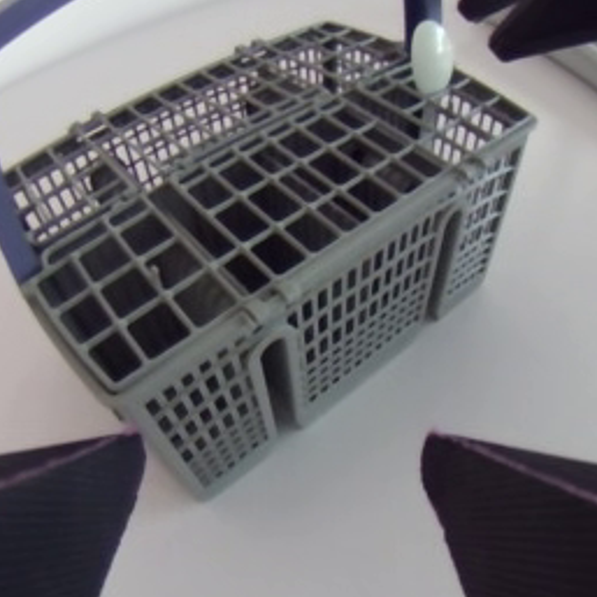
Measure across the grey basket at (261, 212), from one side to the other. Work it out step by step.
Physical span ~ 17.6 cm
Opposite edges: (175, 81), (391, 355)
Apparent span = sqrt((391 - 175)**2 + (355 - 81)**2) = 349 px
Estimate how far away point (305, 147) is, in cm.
21.1
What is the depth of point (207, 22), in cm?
56.8
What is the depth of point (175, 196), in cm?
19.6
